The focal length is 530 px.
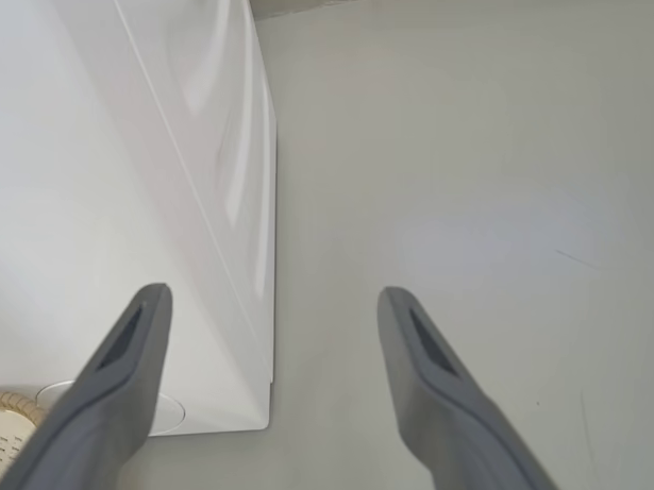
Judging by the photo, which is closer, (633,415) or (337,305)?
(633,415)

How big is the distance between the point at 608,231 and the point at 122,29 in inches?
16.07

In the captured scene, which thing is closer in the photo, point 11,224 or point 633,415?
point 11,224

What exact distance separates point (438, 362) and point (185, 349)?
0.211 metres

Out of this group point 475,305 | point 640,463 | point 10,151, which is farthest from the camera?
point 475,305

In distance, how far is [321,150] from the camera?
558 mm

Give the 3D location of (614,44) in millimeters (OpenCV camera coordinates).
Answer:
(311, -220, 594)

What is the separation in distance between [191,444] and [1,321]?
0.185m

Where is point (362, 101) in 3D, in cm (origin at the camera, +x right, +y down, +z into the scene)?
(4.0, -16.4, 59.8)

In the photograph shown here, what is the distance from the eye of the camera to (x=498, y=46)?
0.622 metres

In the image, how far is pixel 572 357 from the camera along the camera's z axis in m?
0.388

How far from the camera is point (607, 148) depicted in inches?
19.84

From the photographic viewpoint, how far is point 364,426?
0.376 meters

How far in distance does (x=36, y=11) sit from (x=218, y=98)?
0.616ft

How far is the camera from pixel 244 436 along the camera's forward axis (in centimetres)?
38.1

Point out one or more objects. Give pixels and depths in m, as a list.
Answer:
- washing machine (2, 98): 0.151 m

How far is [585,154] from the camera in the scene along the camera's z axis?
50.3 centimetres

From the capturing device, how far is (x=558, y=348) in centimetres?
39.4
